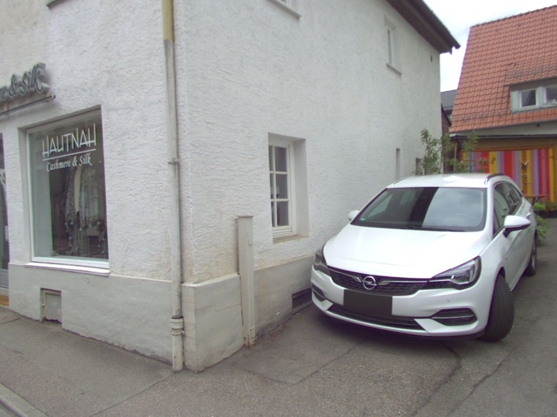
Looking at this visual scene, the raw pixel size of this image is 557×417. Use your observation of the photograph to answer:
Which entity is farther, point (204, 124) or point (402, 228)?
point (402, 228)

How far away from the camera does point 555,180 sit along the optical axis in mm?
12824

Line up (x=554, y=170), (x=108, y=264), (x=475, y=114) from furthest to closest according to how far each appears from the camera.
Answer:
(x=475, y=114) > (x=554, y=170) > (x=108, y=264)

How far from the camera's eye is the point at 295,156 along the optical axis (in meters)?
5.31

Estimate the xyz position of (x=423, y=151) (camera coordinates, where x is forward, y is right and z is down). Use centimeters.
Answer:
(942, 303, -117)

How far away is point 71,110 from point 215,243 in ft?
7.35

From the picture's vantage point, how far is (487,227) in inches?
172

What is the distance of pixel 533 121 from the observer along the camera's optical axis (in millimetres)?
17618

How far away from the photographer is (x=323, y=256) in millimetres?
4674

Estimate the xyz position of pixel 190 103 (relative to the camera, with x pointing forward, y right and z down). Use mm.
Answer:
(3576, -756, -869)

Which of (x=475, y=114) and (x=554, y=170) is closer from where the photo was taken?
(x=554, y=170)

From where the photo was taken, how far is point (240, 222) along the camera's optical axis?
3.95 m

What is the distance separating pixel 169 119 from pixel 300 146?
2.14 m

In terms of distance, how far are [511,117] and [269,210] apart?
17.2 metres

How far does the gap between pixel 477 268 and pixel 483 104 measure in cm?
1799

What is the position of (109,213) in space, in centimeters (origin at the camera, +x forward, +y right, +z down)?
(411, -168, 4)

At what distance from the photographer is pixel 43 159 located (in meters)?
5.32

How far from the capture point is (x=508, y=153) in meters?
12.5

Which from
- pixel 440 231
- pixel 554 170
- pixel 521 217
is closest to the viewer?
pixel 440 231

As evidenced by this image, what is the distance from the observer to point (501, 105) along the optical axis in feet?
62.3

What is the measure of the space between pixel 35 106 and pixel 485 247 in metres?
4.92

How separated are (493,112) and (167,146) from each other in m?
18.5

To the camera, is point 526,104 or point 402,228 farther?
point 526,104
